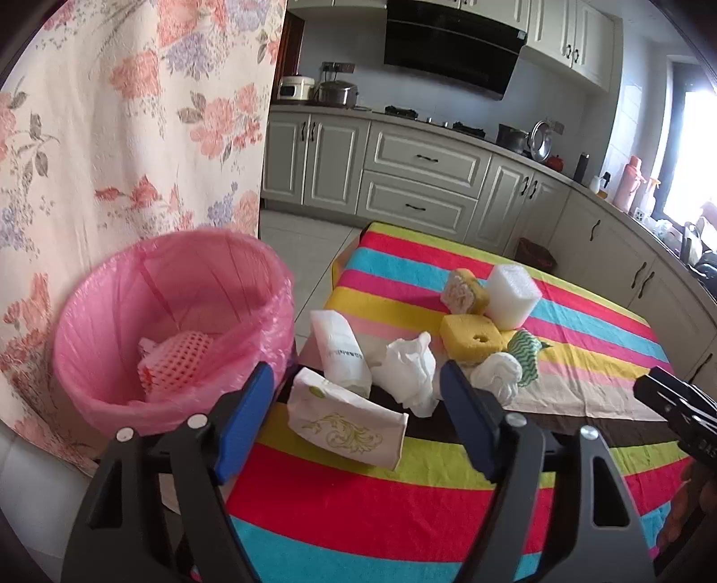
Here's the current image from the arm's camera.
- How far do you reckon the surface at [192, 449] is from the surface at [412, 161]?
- 1721 millimeters
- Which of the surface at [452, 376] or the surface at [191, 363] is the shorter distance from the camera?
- The surface at [452, 376]
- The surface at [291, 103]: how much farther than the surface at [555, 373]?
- 1242 millimeters
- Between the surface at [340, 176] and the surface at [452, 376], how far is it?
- 1762 millimeters
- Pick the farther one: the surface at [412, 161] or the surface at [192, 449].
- The surface at [412, 161]
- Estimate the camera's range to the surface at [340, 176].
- 1667 millimeters
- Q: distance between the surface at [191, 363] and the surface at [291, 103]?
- 1906 millimeters
